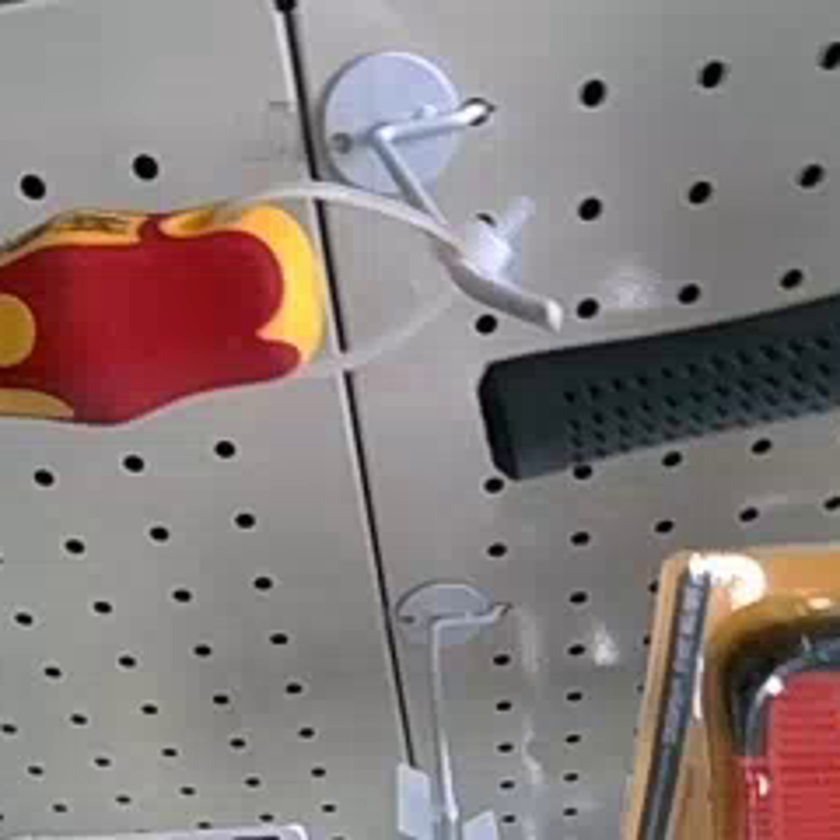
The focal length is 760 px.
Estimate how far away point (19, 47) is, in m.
0.175
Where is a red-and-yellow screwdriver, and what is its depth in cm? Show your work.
Position in the image: (96, 323)
Edge pixels: (2, 245), (20, 419)
Size in the image = sqrt((20 - 2)**2 + (419 - 245)**2) = 175 px
Physical size ~ 2.6 cm
Distance = focal length * physical size / size in the image = 760 * 2.6 / 175 = 11.3 cm
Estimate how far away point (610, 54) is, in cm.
18.0
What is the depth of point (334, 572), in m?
0.266
